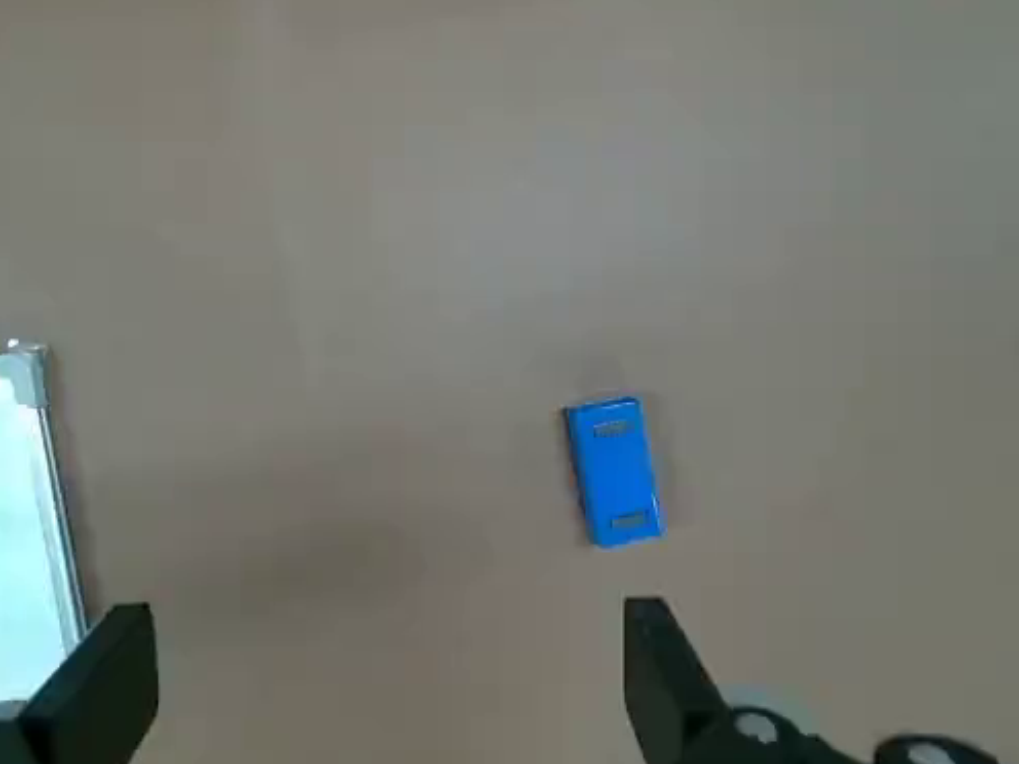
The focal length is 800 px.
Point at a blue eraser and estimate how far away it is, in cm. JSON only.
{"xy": [609, 436], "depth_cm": 60.1}
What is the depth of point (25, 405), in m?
0.618
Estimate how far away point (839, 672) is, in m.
0.640
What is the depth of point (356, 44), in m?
0.626
